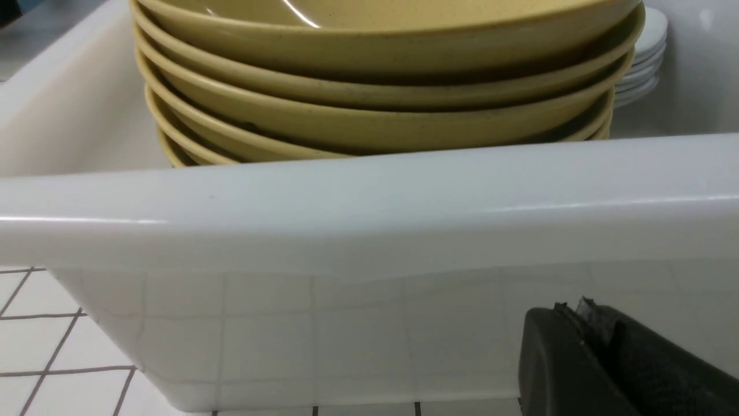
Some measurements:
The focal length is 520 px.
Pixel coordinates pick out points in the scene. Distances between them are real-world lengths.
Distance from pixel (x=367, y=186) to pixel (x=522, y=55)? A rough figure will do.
7 cm
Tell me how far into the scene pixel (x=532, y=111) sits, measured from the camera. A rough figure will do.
17 cm
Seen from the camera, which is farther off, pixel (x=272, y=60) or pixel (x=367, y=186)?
Pixel (x=272, y=60)
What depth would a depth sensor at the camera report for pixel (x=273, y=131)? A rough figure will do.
17 cm
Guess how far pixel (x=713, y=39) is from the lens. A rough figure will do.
36 cm
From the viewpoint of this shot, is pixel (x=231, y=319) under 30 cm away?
Yes
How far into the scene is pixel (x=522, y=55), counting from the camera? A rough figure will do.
16 cm
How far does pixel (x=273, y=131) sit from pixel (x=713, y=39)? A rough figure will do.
33 cm
